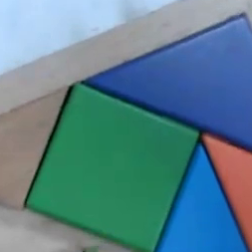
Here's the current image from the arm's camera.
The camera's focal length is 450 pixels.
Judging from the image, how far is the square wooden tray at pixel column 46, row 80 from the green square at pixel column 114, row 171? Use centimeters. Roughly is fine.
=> About 3 centimeters.
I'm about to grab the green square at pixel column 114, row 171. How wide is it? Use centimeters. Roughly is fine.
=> About 4 centimeters.
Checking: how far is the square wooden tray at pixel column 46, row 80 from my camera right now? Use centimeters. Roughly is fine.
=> About 12 centimeters.
